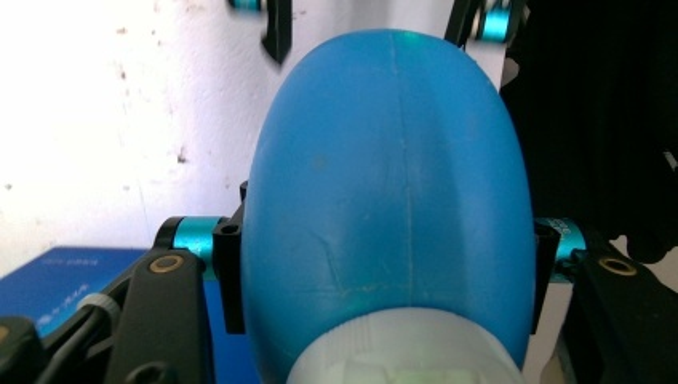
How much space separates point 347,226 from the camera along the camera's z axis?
2.51 inches

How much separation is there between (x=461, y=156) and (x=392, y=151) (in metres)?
0.01

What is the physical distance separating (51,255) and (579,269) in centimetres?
38.1

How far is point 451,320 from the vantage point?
0.06 metres

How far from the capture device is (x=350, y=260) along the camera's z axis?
6.2 cm

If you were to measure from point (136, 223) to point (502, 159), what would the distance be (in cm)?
32.3

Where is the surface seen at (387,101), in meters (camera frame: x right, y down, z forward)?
(0.010, -0.018, 0.070)

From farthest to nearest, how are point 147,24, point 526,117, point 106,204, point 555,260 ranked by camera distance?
1. point 526,117
2. point 106,204
3. point 147,24
4. point 555,260

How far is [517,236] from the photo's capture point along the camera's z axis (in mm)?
67

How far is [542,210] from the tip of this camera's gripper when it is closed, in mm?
351

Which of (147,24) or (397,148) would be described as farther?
(147,24)

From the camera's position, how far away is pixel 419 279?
6.1cm

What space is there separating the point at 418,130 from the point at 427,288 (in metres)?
0.03

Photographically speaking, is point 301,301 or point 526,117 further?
point 526,117

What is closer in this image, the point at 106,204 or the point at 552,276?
the point at 552,276

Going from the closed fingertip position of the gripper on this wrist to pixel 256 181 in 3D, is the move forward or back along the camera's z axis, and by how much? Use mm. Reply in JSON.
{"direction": "back", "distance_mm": 40}

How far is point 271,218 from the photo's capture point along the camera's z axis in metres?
0.07

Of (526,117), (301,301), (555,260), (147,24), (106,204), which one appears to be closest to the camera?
(301,301)

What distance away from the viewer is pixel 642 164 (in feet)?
1.12

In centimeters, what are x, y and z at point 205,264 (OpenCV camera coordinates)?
(-3.2, 1.8, 8.4)

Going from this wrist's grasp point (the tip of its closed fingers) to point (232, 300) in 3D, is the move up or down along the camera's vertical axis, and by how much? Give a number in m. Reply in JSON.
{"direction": "down", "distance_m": 0.019}

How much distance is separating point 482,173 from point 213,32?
0.832 ft

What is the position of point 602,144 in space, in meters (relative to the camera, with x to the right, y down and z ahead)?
(0.262, -0.047, 0.344)

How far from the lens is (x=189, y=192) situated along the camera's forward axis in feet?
0.98

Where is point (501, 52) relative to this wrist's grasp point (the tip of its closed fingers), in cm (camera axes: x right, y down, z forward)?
(11.4, -11.4, 14.9)

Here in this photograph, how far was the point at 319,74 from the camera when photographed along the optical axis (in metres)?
0.08

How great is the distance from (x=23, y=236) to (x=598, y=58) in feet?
1.81
